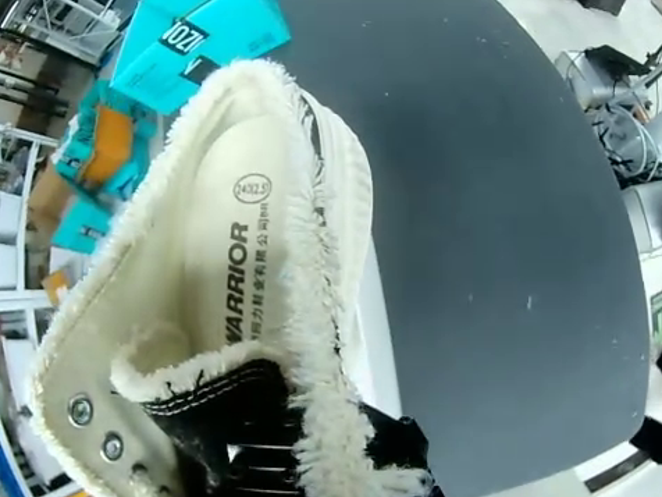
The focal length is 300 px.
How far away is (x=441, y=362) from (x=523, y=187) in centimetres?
23.4

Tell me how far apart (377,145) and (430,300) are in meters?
0.200

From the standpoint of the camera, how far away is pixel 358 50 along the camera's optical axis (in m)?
0.383

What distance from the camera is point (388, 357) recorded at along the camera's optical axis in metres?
0.321

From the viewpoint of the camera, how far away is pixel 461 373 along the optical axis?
0.295m

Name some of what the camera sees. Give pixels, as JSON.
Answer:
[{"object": "shoe", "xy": [225, 267]}]

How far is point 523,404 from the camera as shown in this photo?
264 mm

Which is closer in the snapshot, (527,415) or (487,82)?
(527,415)

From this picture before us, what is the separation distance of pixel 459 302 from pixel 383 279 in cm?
9.3

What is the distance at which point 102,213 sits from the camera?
4.072ft

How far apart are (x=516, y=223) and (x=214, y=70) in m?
0.527

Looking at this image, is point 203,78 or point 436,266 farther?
point 203,78

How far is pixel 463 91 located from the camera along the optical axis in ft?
1.082

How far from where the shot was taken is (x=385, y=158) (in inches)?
13.86

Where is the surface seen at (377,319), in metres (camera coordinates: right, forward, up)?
(0.054, 0.330, -0.081)

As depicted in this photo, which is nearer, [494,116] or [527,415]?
[527,415]

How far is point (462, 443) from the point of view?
0.915ft

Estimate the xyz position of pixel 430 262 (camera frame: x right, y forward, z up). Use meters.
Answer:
(0.113, 0.322, -0.014)
